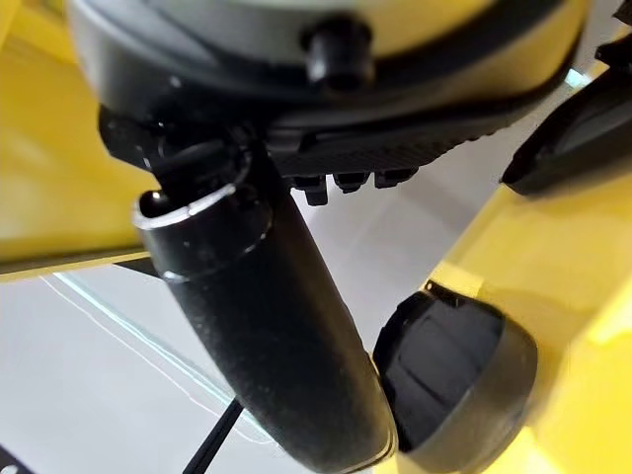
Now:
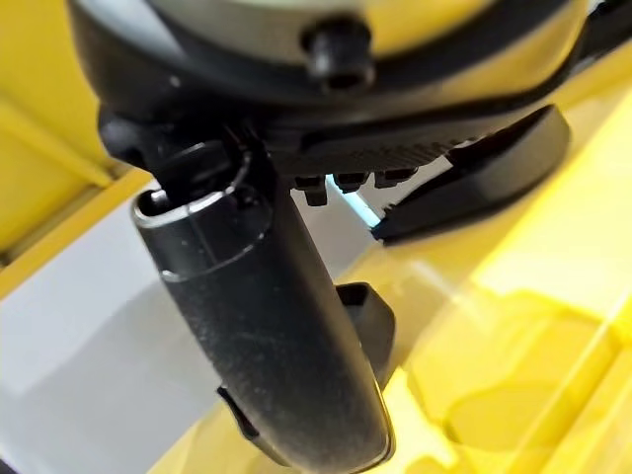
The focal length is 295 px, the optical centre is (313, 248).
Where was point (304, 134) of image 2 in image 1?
on the gripper
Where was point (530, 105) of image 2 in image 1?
on the gripper
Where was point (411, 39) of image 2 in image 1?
on the gripper
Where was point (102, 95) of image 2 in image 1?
on the gripper
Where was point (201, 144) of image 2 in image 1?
on the gripper
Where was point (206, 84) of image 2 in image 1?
on the gripper
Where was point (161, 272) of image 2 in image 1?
on the gripper
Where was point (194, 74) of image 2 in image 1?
on the gripper
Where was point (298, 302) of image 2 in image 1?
on the gripper
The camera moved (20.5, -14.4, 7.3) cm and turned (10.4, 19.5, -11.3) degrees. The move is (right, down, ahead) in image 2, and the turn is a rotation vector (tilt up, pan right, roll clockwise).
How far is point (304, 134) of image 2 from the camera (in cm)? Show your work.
Same point in image 1: it moves with the camera, so can't triangulate
Depth by eye ≈ 5.9 cm
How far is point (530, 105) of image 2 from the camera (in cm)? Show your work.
Same point in image 1: it moves with the camera, so can't triangulate
Depth by eye ≈ 5.9 cm
